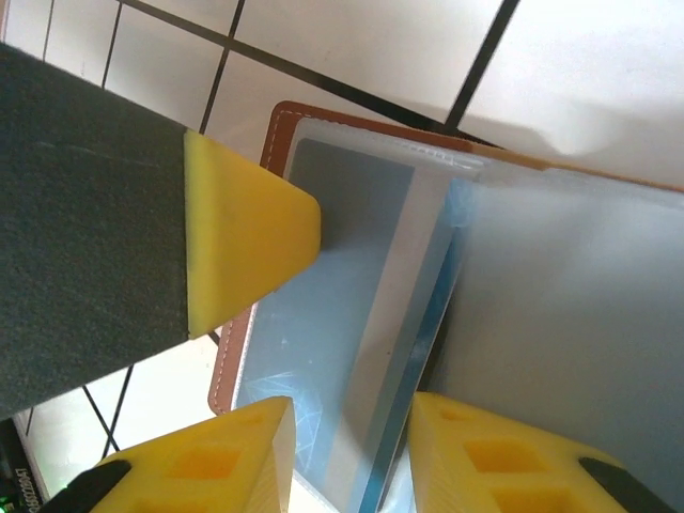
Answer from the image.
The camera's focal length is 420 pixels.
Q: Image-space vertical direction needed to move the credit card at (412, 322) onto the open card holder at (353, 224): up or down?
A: up
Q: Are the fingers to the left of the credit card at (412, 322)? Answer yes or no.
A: Yes
